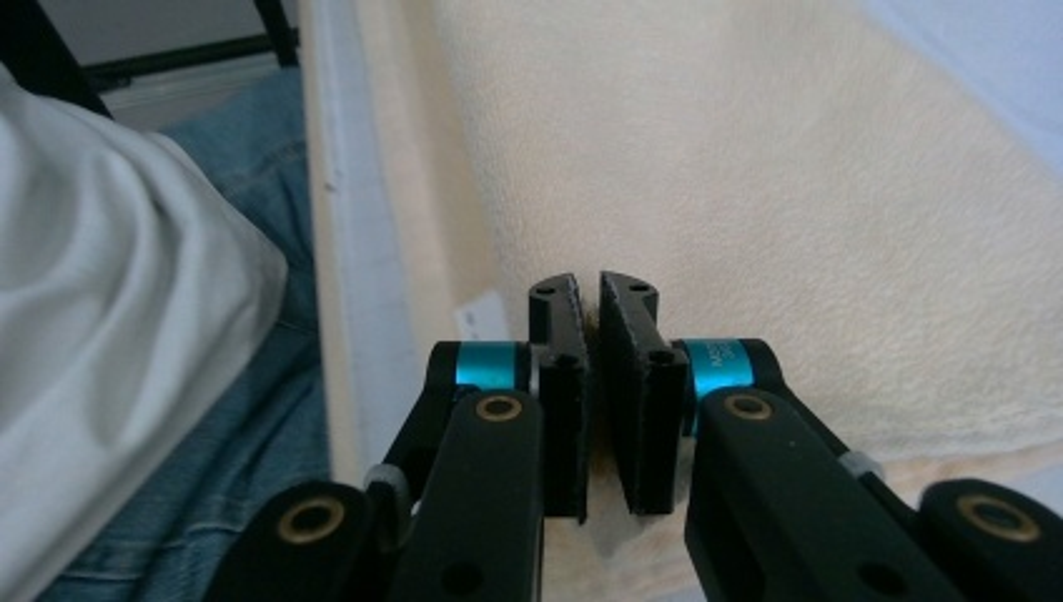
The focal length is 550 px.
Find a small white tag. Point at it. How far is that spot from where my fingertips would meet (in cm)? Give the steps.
Where the fingertips would meet: at (573, 332), depth ≈ 11.2 cm
Small white tag: at (482, 314), depth ≈ 18.1 cm
Ahead = object depth − fingertip depth = 18.1 − 11.2 = 6.9 cm
Right of the fingertips ≈ -2.5 cm
Down from the fingertips ≈ -0.2 cm
Straight-line distance = √(ahead² + right² + down²) = √(6.9² + (-2.5)² + (-0.2)²) = 7.3 cm
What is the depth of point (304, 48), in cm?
26.5
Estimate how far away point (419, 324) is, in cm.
18.0
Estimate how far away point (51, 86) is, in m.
0.422
